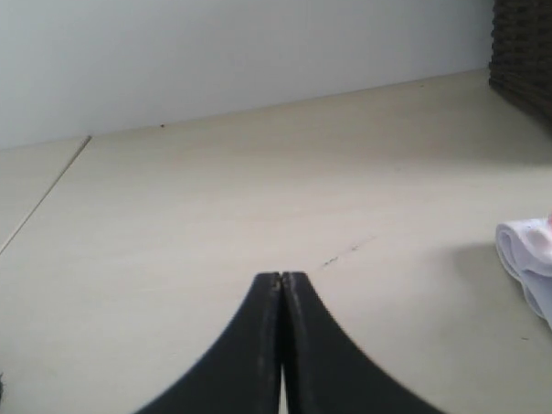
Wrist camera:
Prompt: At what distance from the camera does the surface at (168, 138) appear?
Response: About 63.9cm from the camera.

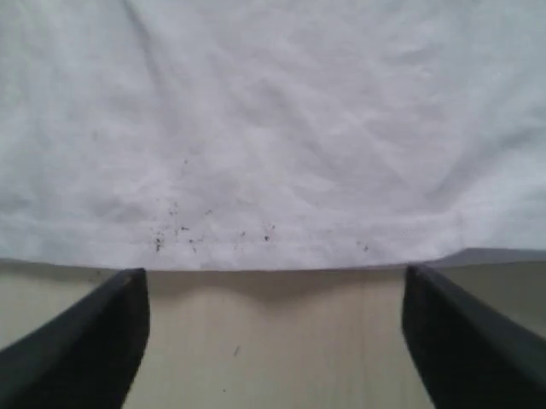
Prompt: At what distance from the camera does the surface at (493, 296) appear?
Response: About 18.0cm from the camera.

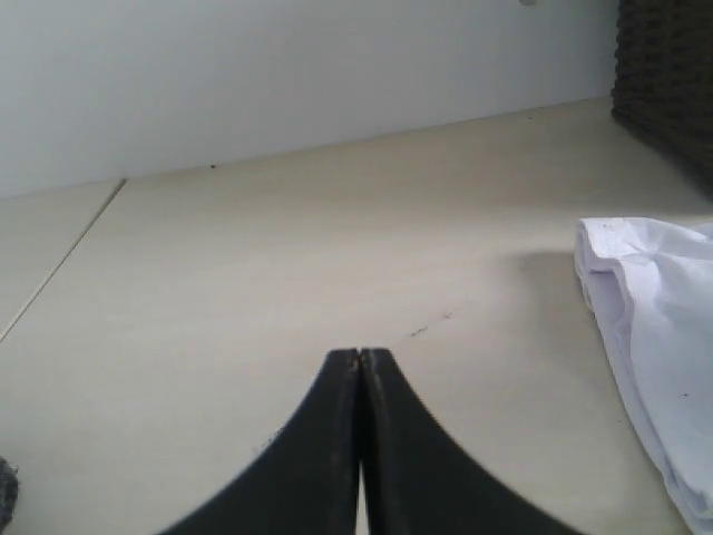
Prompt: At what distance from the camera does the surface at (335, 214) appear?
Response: About 52.8cm from the camera.

